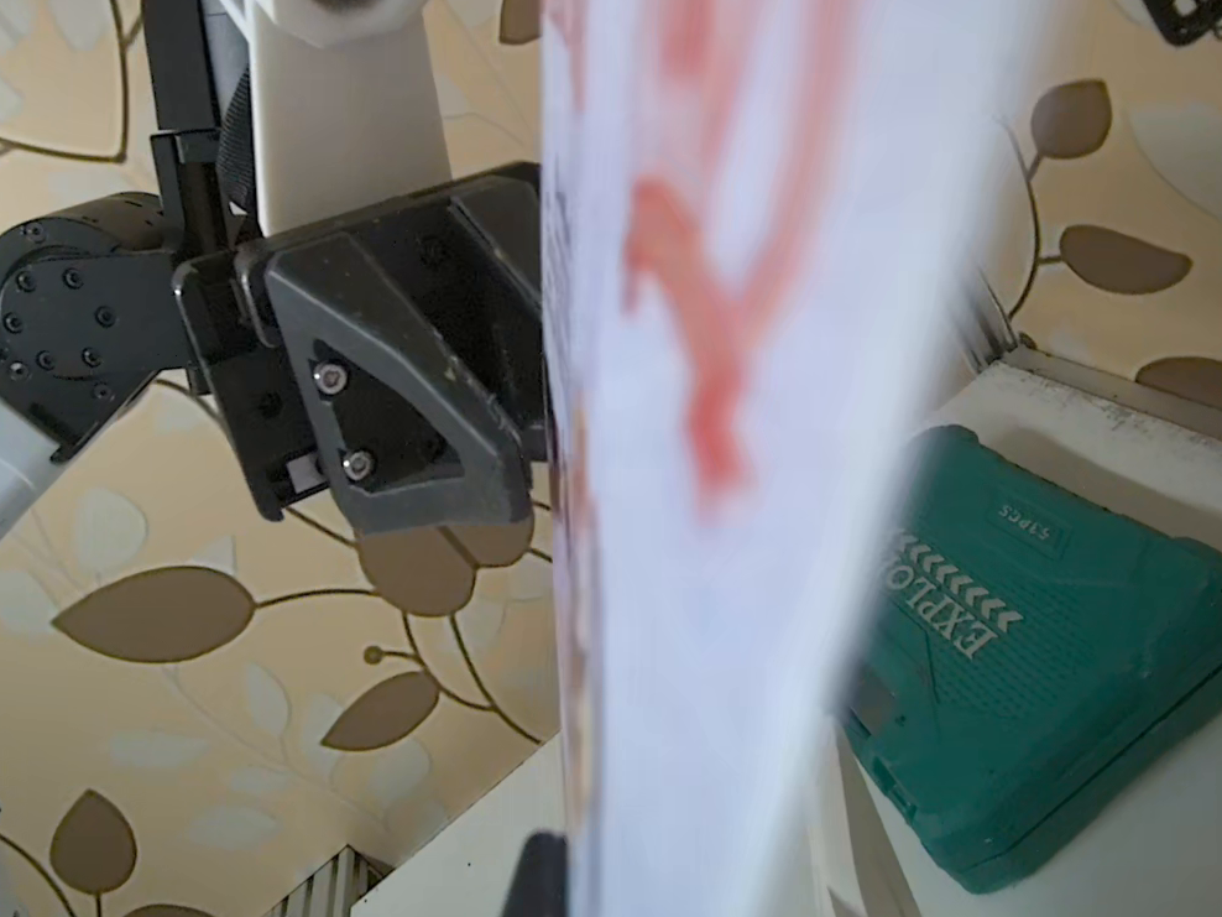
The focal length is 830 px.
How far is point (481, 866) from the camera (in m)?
0.651
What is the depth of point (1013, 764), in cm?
38.8
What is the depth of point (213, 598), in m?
0.698
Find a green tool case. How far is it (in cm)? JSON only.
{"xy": [1066, 632], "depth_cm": 41.5}
